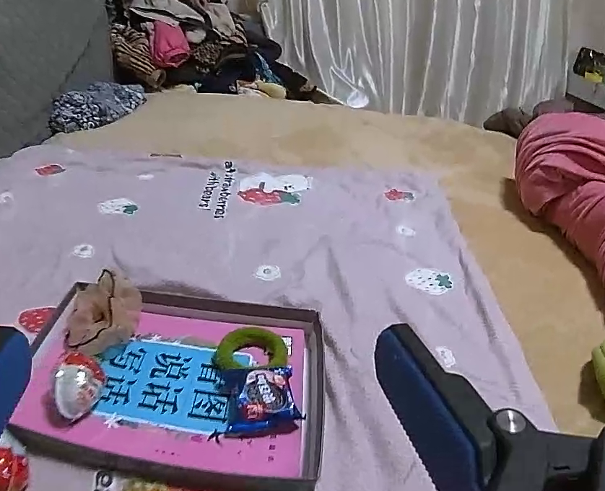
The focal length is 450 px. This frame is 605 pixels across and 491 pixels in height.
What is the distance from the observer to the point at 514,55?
8.147 ft

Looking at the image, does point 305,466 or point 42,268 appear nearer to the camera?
point 305,466

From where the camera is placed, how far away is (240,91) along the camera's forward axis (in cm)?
179.6

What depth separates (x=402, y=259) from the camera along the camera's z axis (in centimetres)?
67.8

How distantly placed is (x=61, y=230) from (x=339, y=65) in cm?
212.8

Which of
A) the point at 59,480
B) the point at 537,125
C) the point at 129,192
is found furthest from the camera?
the point at 537,125

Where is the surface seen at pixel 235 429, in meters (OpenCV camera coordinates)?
(-0.055, 0.172, 0.386)

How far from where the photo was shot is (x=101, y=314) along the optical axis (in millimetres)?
463

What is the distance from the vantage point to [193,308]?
519mm

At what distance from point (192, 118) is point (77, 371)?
3.529 ft

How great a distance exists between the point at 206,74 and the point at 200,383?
5.323ft

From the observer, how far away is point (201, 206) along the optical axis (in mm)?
760

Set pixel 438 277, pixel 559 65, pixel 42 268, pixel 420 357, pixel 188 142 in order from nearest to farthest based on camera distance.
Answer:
1. pixel 420 357
2. pixel 42 268
3. pixel 438 277
4. pixel 188 142
5. pixel 559 65

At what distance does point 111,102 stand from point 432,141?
3.321ft

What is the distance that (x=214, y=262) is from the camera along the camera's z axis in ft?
2.027

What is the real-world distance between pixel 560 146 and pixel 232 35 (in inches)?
63.78

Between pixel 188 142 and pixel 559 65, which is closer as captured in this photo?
pixel 188 142

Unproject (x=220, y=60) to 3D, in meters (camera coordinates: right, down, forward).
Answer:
(-0.335, -0.804, 1.784)

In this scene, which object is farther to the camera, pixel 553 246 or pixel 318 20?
pixel 318 20

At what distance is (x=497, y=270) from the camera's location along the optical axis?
27.30 inches

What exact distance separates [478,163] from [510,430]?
1.237 meters

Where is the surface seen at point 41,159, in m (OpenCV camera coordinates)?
(-0.575, -0.187, 0.850)

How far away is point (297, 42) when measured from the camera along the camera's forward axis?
2334 mm
